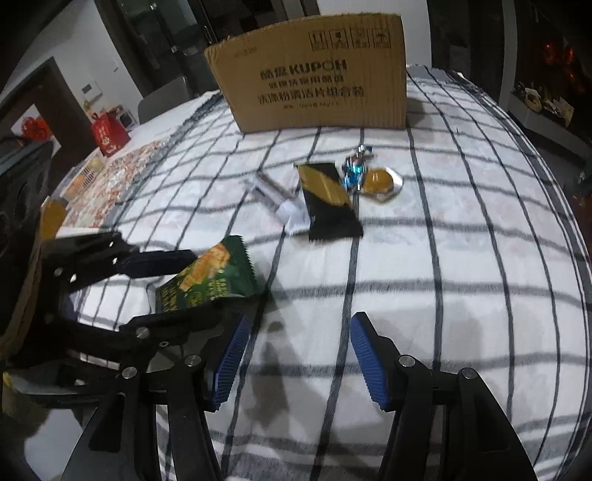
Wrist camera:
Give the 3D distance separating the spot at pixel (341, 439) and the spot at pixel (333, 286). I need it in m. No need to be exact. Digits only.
0.10

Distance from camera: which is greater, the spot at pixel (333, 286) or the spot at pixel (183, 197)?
spot at pixel (183, 197)

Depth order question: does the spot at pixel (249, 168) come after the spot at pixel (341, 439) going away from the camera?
yep

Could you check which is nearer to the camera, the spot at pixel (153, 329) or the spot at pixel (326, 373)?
spot at pixel (153, 329)

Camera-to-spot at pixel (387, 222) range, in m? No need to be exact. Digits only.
0.17

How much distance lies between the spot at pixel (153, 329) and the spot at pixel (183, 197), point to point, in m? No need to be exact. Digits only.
0.21

